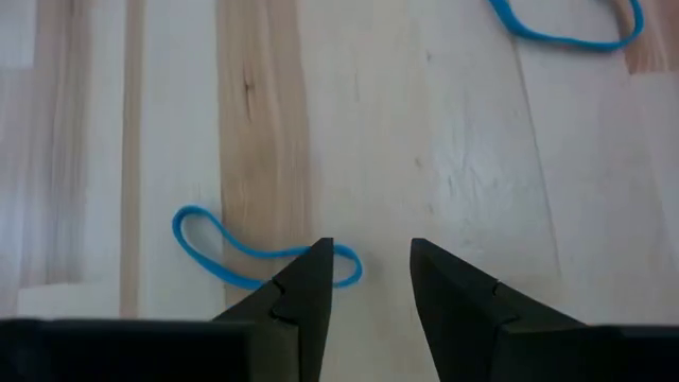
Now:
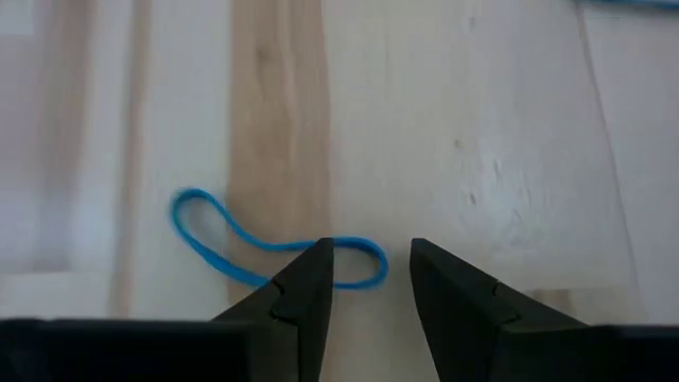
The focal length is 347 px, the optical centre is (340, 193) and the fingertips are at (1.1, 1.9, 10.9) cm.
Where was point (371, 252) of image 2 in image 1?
[345, 255]
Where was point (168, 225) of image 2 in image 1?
[172, 237]
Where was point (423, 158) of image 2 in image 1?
[390, 174]
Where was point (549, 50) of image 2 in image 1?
[492, 82]
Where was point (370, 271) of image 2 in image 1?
[348, 270]
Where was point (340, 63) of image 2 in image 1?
[317, 91]
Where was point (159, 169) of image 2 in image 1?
[159, 187]
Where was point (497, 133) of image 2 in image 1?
[450, 151]
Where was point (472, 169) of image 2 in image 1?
[430, 183]
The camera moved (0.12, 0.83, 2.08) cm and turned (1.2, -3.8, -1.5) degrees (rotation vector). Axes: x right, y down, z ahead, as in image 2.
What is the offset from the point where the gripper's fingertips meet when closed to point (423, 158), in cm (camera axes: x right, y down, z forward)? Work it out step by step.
Same point in image 1: (390, 174)
Lens distortion: small
Corrected for the turn = (390, 174) rotated by (-1.2, 3.8, 1.5) degrees = (414, 183)
Shift in y = 183 - 158 = 25 px
Pixels from centre = 183 - 193 = -10 px
Depth = (focal length * move down - pixels from centre * move ahead) / shift = (347 * 0.83 - (-10) * 2.08) / 25 = (288.01 - (-20.8)) / 25 = 308.81 / 25 = 12.4 cm
Right of the camera = (x - centre x) * depth / focal length = (423 - 340) * 12.4 / 347 = 3.0 cm
Down from the camera = (y - centre y) * depth / focal length = (158 - 193) * 12.4 / 347 = -1.3 cm
Offset = (right, down, depth) - fingertips = (3.0, -1.3, 12.4) - (1.1, 1.9, 10.9) = (1.9, -3.2, 1.5) cm
Between the fingers? no
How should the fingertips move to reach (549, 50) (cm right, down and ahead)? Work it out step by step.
Same point in image 1: (492, 82)
Lens distortion: small
Corrected for the turn = (492, 82) rotated by (-1.2, 3.8, 1.5) degrees = (522, 91)
Shift in y = 91 - 50 = 41 px
Pixels from centre = 91 - 193 = -102 px
Depth = (focal length * move down - pixels from centre * move ahead) / shift = (347 * 0.83 - (-102) * 2.08) / 41 = (288.01 - (-212.16)) / 41 = 500.17 / 41 = 12.2 cm
Right of the camera = (x - centre x) * depth / focal length = (549 - 340) * 12.2 / 347 = 7.3 cm
Down from the camera = (y - centre y) * depth / focal length = (50 - 193) * 12.2 / 347 = -5.0 cm
Offset = (right, down, depth) - fingertips = (7.3, -5.0, 12.2) - (1.1, 1.9, 10.9) = (6.2, -6.9, 1.3) cm
Between the fingers? no
